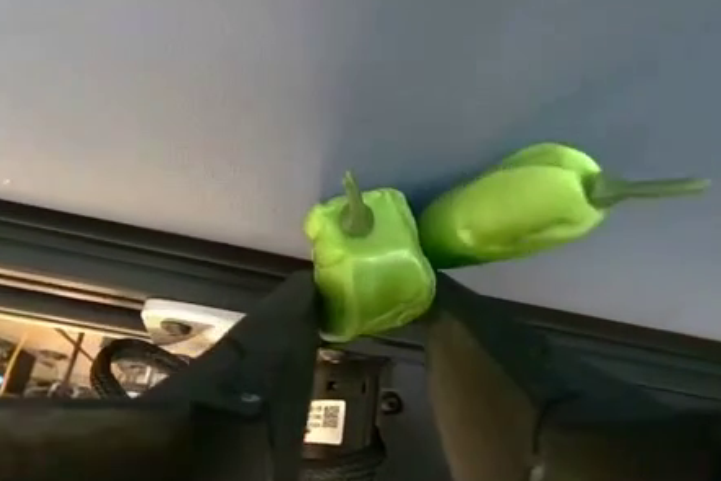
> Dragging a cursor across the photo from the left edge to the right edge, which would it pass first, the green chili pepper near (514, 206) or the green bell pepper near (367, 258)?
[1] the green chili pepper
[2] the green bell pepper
[2]
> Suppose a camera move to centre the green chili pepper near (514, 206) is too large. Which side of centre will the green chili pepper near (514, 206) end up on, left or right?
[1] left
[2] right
[1]
